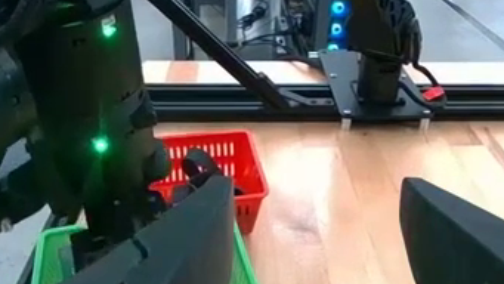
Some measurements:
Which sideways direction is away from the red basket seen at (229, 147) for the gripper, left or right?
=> Right.
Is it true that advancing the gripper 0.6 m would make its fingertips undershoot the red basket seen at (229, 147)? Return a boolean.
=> False
